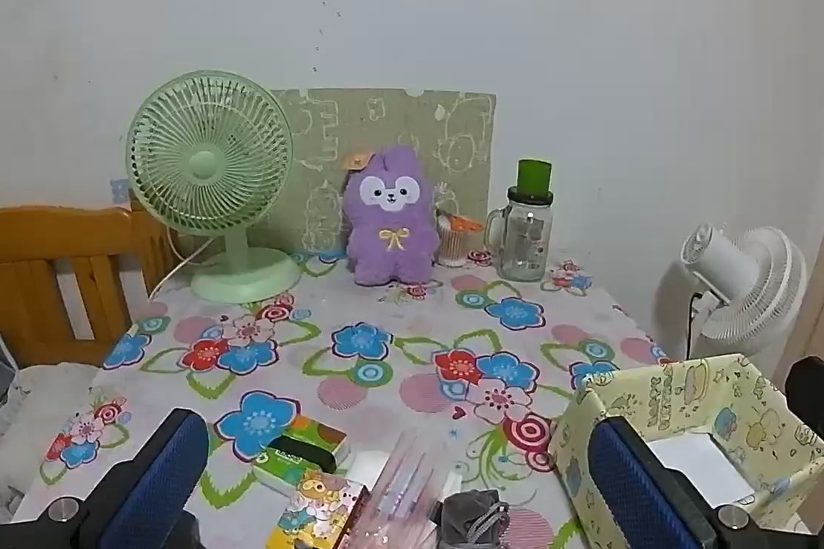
- Interpolating halfway from the purple plush toward the white floor fan at pixel column 752, row 281, is the new point to the right or left of where you started?
= right
- Which side of the purple plush, right or left from the camera's view, is farther from the green desk fan at pixel column 211, row 137 for a hand to reach in?
= right
- For someone opposite the camera, to bring the white floor fan at pixel column 752, row 281 closer to the green desk fan at pixel column 211, row 137, should I say move it to your left or right?
= right
